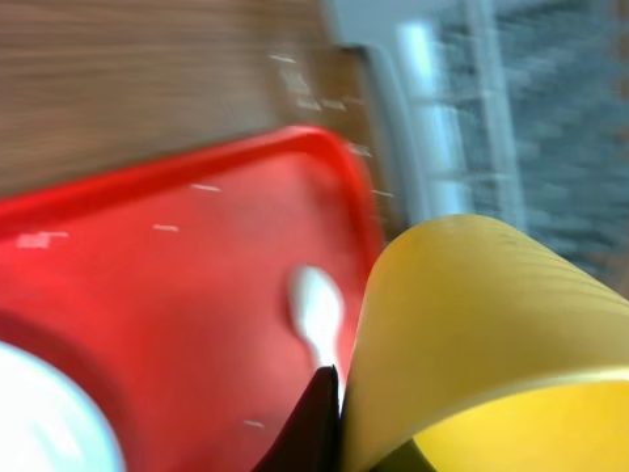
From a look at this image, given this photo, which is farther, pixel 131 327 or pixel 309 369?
pixel 309 369

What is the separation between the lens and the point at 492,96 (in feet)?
0.779

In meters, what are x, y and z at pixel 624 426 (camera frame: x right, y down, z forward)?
(0.067, 0.041, 0.085)

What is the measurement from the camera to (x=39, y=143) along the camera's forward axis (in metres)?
0.182

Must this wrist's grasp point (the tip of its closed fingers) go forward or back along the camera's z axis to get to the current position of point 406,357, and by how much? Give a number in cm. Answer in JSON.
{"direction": "back", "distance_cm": 3.0}

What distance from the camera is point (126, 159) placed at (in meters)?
0.204

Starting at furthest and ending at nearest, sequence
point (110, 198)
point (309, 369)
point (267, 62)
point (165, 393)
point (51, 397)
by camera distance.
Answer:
point (309, 369)
point (267, 62)
point (165, 393)
point (110, 198)
point (51, 397)

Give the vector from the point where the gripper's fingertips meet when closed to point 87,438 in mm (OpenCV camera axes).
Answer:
(-98, 48, 83)

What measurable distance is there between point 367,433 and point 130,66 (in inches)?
7.85

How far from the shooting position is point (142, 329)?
0.209m

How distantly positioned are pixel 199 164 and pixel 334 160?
9.7cm

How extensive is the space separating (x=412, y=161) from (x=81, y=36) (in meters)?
0.196

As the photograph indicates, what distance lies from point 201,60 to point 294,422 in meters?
0.206

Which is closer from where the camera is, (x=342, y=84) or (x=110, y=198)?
(x=110, y=198)

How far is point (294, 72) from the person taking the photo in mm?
265

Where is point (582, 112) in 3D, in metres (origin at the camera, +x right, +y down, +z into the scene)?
(0.352, -0.163, 0.528)

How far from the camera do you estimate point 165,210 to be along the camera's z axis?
21.4 cm

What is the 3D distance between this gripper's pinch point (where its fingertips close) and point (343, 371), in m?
0.216

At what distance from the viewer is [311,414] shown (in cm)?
7.0

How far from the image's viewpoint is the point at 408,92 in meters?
0.268

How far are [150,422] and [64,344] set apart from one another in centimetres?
5.8

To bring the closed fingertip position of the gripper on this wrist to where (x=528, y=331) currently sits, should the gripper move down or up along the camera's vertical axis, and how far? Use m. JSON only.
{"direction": "up", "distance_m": 0.021}

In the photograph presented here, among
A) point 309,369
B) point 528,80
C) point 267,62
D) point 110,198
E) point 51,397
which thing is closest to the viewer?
point 51,397

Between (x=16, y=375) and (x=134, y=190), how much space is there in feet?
0.278

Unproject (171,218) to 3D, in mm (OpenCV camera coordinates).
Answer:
(-70, -9, 215)

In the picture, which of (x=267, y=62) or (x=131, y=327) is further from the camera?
(x=267, y=62)

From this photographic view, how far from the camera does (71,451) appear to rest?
17.7 cm
